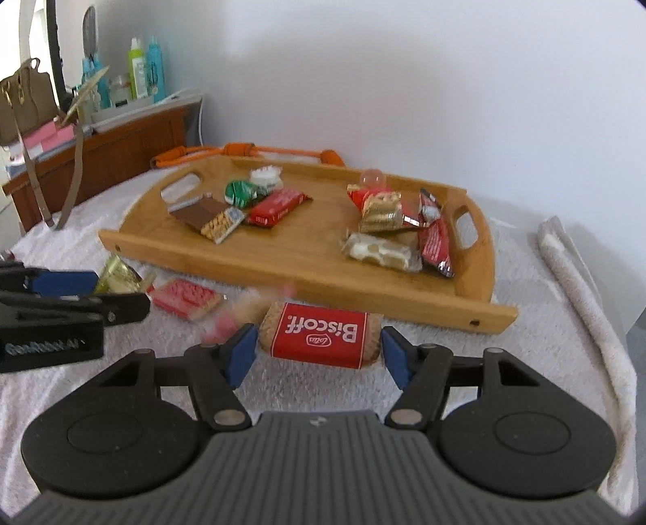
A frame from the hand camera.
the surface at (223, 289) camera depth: 23.4 centimetres
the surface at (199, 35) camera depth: 55.2 centimetres
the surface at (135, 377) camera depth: 7.3 centimetres
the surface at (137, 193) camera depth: 40.8 centimetres
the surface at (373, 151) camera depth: 48.9 centimetres
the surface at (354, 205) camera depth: 34.3 centimetres
